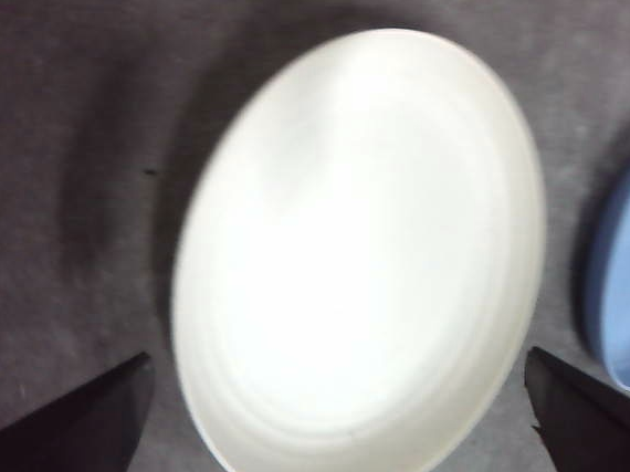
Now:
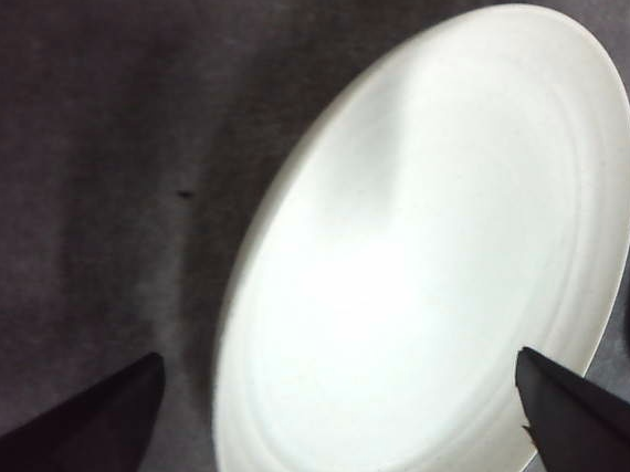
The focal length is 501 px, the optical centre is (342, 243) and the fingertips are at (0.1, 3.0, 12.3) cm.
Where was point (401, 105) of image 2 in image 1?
[323, 108]
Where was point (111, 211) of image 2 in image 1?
[95, 183]
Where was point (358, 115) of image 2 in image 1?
[283, 114]
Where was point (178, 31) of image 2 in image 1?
[139, 53]
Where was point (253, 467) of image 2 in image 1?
[218, 405]
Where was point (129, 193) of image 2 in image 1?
[108, 170]
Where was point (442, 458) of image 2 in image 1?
[395, 421]
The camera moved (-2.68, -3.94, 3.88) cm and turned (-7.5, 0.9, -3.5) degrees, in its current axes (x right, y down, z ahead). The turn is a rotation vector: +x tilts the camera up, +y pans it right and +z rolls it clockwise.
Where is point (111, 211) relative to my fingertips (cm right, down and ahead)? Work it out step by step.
In image 1: (95, 183)
Lens distortion: small
Without the rotation = (95, 183) rotated by (7.5, -0.9, 3.5) degrees = (85, 98)
Parallax in y = 98 - 211 = -113 px
Pixels from centre = 98 - 243 = -145 px
Depth = (focal length * move down - pixels from centre * move ahead) / parallax = (501 * (-3.94) - (-145) * 3.88) / (-113) = (-1973.94 - (-562.6)) / (-113) = -1411.34 / (-113) = 12.5 cm
Right of the camera = (x - centre x) * depth / focal length = (111 - 342) * 12.5 / 501 = -5.8 cm
Down from the camera = (y - centre y) * depth / focal length = (211 - 243) * 12.5 / 501 = -0.8 cm
Offset = (right, down, depth) - fingertips = (-5.8, -0.8, 12.5) - (0.1, 3.0, 12.3) = (-5.9, -3.8, 0.2) cm
Between the fingers? no
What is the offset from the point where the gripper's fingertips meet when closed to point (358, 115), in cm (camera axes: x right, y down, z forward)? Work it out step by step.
In image 1: (283, 114)
Lens distortion: small
Without the rotation = (283, 114) rotated by (7.5, -0.9, 3.5) degrees = (283, 37)
Parallax in y = 37 - 115 = -78 px
Pixels from centre = 37 - 243 = -206 px
Depth = (focal length * move down - pixels from centre * move ahead) / parallax = (501 * (-3.94) - (-206) * 3.88) / (-78) = (-1973.94 - (-799.28)) / (-78) = -1174.66 / (-78) = 15.1 cm
Right of the camera = (x - centre x) * depth / focal length = (358 - 342) * 15.1 / 501 = 0.5 cm
Down from the camera = (y - centre y) * depth / focal length = (115 - 243) * 15.1 / 501 = -3.9 cm
Offset = (right, down, depth) - fingertips = (0.5, -3.9, 15.1) - (0.1, 3.0, 12.3) = (0.4, -6.9, 2.8) cm
Between the fingers? no
